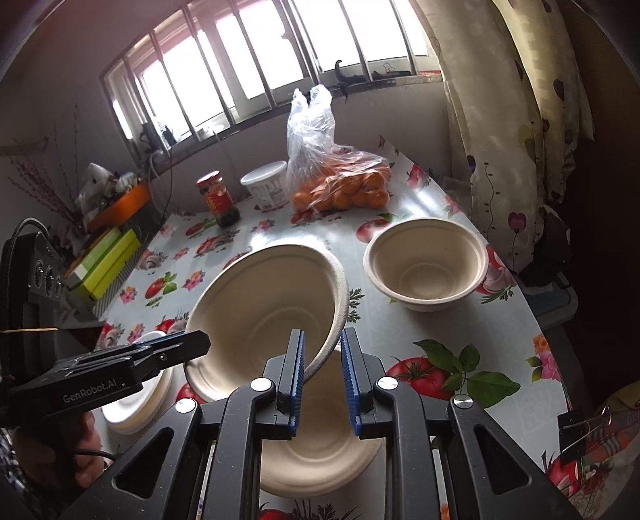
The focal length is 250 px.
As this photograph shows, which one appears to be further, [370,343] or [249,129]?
[249,129]

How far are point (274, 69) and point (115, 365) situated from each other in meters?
0.842

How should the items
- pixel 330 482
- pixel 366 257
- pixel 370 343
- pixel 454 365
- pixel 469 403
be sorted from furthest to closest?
pixel 366 257, pixel 370 343, pixel 454 365, pixel 330 482, pixel 469 403

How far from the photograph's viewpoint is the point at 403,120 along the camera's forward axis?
591mm

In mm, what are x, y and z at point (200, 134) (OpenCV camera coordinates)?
(-390, -417, 674)

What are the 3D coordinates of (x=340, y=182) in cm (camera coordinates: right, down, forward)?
(3.7, -14.0, 42.9)

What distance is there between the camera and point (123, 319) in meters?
0.429

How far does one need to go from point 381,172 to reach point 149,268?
0.620m

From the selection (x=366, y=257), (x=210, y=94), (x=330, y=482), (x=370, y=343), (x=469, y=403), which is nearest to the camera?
(x=469, y=403)

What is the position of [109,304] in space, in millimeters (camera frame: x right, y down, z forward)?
(-622, 123, 529)

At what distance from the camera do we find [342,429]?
174 mm

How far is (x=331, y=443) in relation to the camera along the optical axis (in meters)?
0.166

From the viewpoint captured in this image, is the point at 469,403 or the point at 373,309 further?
the point at 373,309

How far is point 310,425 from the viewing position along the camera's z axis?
0.184m

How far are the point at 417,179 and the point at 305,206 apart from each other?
22.7cm

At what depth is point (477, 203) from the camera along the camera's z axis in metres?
0.429

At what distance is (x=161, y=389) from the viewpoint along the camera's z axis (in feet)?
0.753

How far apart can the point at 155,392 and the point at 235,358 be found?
0.526 feet

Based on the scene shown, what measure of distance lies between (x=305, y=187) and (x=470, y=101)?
15.05 inches

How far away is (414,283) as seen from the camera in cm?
27.3

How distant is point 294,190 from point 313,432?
432 mm

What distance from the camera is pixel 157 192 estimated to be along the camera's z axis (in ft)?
2.495
